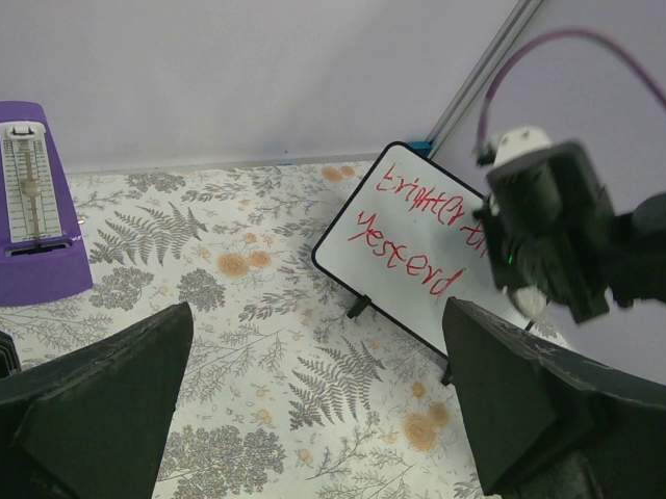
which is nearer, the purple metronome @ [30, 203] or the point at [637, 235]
point at [637, 235]
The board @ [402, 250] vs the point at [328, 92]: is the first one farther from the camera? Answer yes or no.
no
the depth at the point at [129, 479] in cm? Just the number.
9.7
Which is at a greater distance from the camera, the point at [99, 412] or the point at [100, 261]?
point at [100, 261]
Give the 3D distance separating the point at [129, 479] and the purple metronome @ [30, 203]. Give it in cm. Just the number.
38.0
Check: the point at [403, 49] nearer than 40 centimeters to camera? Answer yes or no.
no
